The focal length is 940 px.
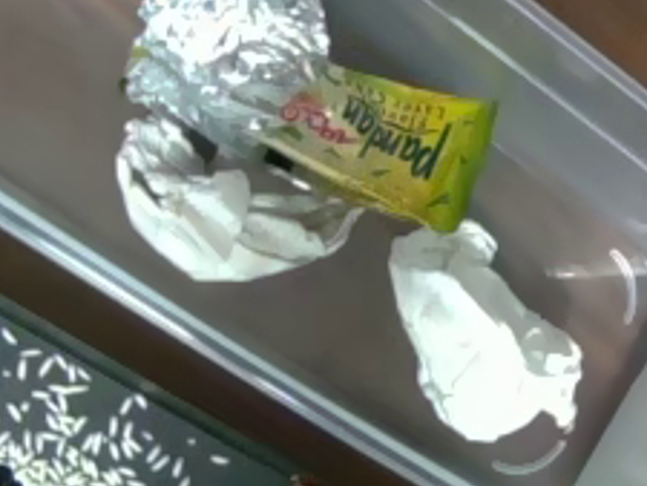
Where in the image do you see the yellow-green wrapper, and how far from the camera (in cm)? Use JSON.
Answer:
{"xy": [369, 136], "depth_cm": 31.9}

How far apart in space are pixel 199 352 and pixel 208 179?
7.0 centimetres

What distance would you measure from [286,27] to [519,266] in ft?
0.437

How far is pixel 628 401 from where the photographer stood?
1.188ft

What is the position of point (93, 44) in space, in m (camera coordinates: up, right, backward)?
(0.071, -0.080, -0.341)

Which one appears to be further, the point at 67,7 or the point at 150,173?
the point at 67,7

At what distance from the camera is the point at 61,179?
338 millimetres

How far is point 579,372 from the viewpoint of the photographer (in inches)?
13.20

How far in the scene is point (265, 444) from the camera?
1.135ft

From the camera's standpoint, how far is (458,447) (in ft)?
1.180

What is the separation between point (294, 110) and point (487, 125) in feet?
0.222

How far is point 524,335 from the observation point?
1.075 feet

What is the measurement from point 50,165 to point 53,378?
0.072m

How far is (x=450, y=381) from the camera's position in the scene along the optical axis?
338 millimetres

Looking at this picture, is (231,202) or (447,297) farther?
(447,297)

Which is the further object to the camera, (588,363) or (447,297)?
(588,363)

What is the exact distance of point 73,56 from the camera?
340 mm

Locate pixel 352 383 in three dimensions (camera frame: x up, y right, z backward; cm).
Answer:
(-5.2, 1.2, -35.2)
